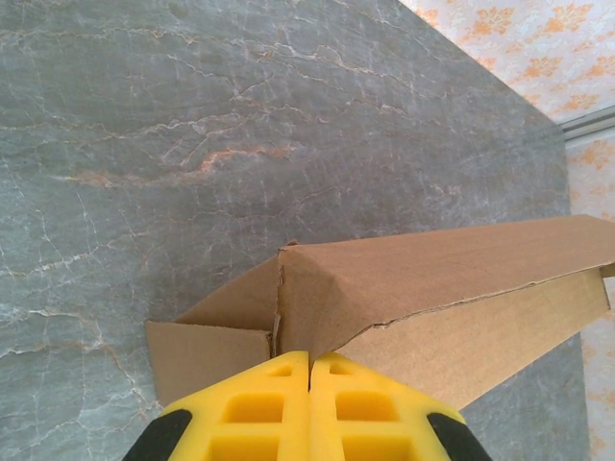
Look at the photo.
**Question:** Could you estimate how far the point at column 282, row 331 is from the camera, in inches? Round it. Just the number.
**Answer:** 4

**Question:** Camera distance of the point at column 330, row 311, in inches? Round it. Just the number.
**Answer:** 3

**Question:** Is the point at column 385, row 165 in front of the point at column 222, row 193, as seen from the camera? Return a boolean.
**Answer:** false

